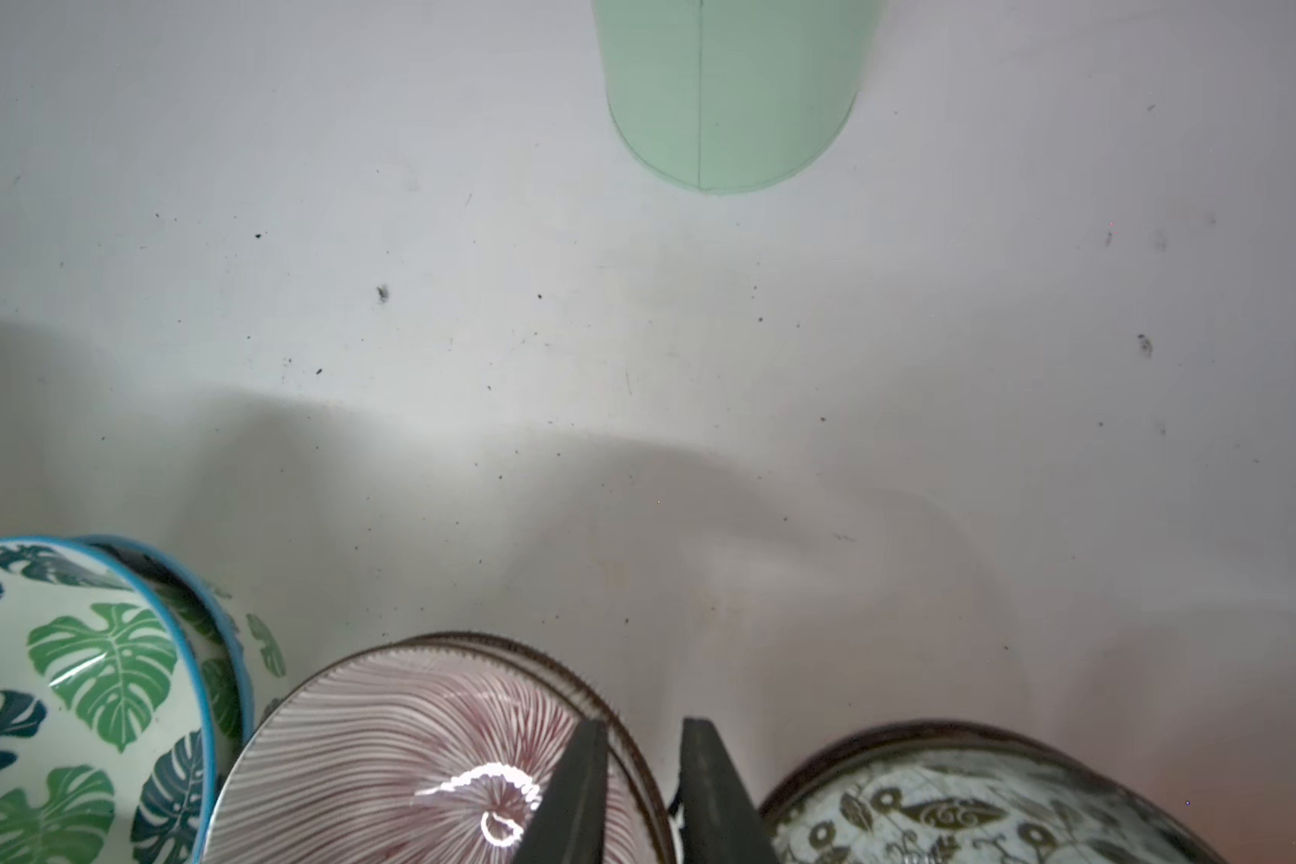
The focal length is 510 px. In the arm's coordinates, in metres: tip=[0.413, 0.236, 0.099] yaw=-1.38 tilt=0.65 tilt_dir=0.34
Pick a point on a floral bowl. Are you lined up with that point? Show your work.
Floral bowl: at (967, 833)
Where the gripper would land if lowered straight down: (635, 748)
Gap right in the picture ≈ 0.086 m
Gap up in the picture ≈ -0.037 m
Picture right, in the arm's axes = (cos(yaw), sin(yaw)) = (cos(-1.38), sin(-1.38)) = (0.190, -0.982)
Picture up, in the arm's axes = (-sin(yaw), cos(yaw)) = (0.982, 0.190)
Move = gap right × picture right + gap up × picture up = 0.086 × (0.190, -0.982) + (-0.037) × (0.982, 0.190) = (-0.020, -0.091) m
New position = tip + move = (0.413, 0.236) + (-0.020, -0.091) = (0.393, 0.145) m
Distance to move = √((-0.020)² + (-0.091)²) = 0.093 m
Lined up (within 0.02 m)? 0.093 ≥ 0.02, so no
